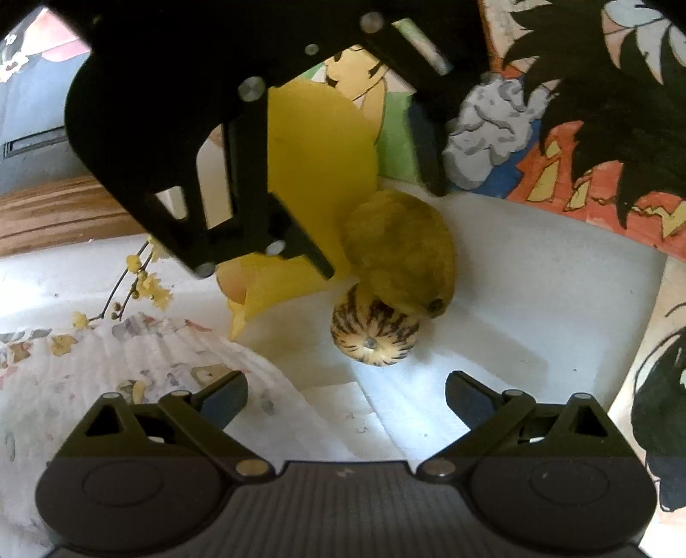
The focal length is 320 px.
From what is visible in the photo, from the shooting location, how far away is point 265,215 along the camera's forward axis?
10.5 centimetres

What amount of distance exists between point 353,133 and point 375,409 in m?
0.174

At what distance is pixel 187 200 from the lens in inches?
3.23

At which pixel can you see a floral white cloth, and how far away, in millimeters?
(107, 378), 140 millimeters

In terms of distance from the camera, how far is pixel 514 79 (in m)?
0.100

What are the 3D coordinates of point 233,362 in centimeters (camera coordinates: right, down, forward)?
(-6.8, 3.9, 18.0)

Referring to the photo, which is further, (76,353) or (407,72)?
(76,353)

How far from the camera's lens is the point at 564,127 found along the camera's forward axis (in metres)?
0.088

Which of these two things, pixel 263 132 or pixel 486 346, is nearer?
pixel 263 132

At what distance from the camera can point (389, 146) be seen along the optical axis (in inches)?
7.43

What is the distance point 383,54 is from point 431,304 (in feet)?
0.339

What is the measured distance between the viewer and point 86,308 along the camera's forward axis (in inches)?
9.78

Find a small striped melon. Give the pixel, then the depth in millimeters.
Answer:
(374, 337), 171 millimeters

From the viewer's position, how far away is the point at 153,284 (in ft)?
0.696

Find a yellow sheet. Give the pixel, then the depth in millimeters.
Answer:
(317, 172), 156 millimeters

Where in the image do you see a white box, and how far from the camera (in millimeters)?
(536, 275), 113 millimeters

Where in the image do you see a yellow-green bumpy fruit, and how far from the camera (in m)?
(401, 249), 0.134 m

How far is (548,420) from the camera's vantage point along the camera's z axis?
7.9cm

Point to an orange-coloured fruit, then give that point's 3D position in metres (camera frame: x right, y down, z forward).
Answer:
(232,286), at (-0.078, -0.008, 0.208)

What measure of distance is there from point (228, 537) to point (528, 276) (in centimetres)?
13.2

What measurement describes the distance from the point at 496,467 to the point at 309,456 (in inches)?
3.82

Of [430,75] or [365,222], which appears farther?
[365,222]

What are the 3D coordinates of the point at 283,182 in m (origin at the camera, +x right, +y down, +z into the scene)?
(-0.030, -0.055, 0.143)
